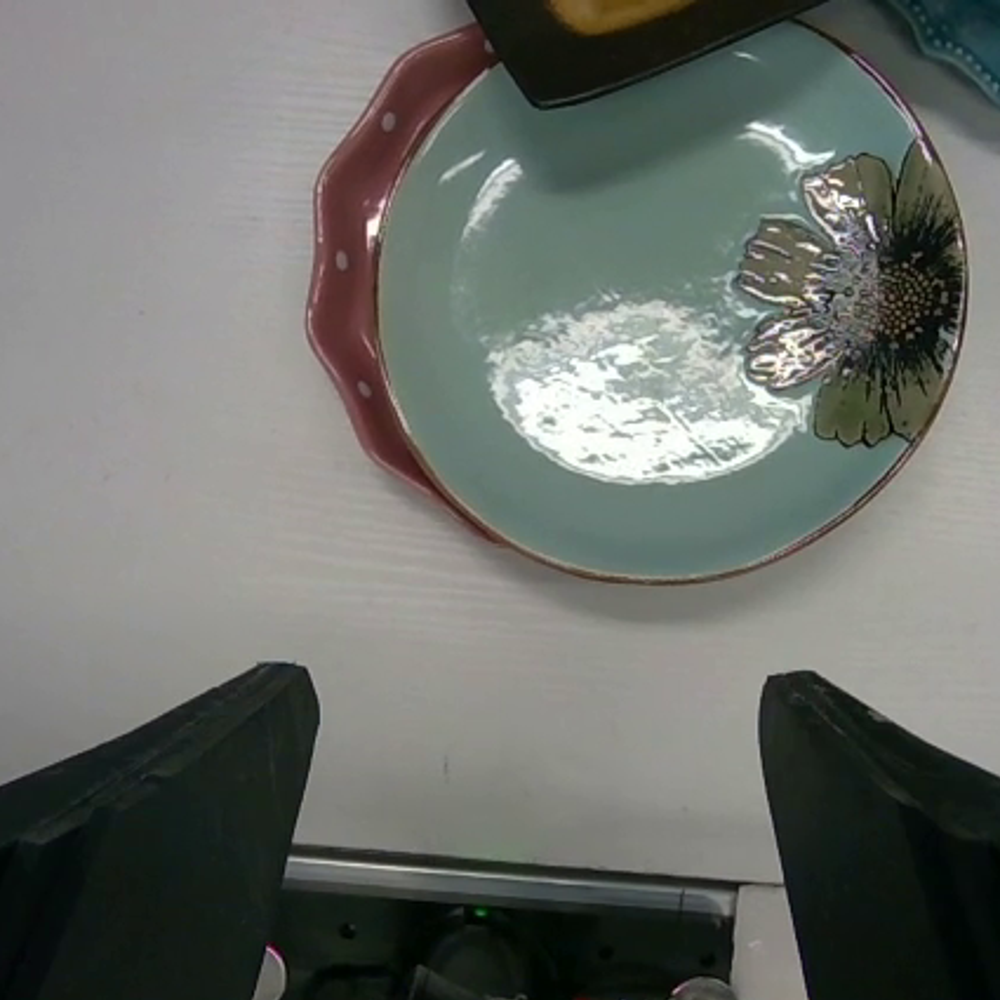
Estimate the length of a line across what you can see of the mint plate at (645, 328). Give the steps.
True size ≈ 19.1 cm
Edge pixels: (380, 355), (962, 269)
Apparent size = √((962 − 380)² + (355 − 269)²) = 588 px
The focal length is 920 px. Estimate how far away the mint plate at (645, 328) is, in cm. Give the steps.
Depth = focal length × true size ÷ apparent size = 920 × 19.1 ÷ 588 = 29.9 cm
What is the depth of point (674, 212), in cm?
31.5
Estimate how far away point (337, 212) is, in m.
0.315
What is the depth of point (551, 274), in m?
0.317
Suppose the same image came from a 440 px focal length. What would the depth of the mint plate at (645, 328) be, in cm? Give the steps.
Depth = focal length × true size ÷ apparent size = 440 × 19.1 ÷ 588 = 14.3 cm
